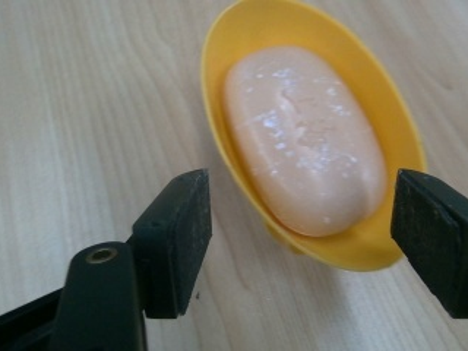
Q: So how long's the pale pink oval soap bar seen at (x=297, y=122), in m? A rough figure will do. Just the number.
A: 0.08
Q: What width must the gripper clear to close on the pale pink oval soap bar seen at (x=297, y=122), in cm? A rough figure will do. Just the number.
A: 5
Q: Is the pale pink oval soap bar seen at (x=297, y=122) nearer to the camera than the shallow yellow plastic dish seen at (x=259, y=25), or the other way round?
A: pale pink oval soap bar
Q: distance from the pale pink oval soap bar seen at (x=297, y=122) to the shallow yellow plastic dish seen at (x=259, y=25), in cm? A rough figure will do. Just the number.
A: 6
